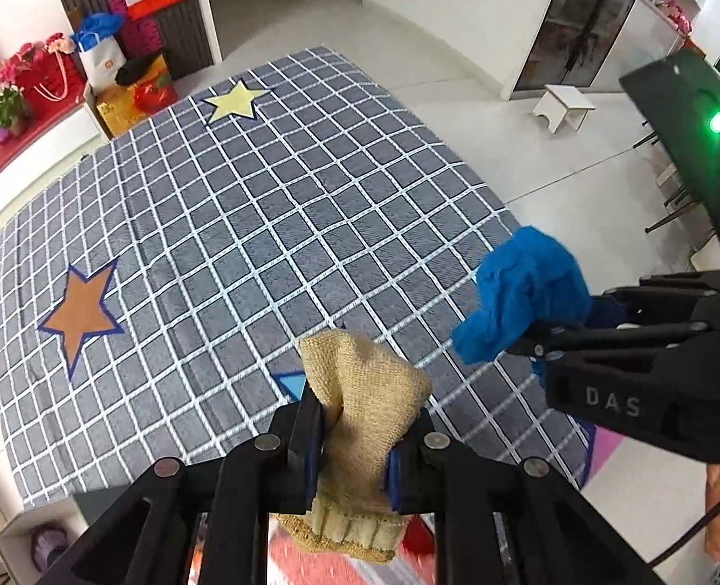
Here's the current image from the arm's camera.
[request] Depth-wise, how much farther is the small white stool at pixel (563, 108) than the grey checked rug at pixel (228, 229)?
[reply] 83.4 cm.
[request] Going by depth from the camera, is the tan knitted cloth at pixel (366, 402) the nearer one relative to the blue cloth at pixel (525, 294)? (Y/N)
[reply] Y.
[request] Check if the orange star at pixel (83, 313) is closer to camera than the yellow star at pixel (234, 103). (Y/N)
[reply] Y.
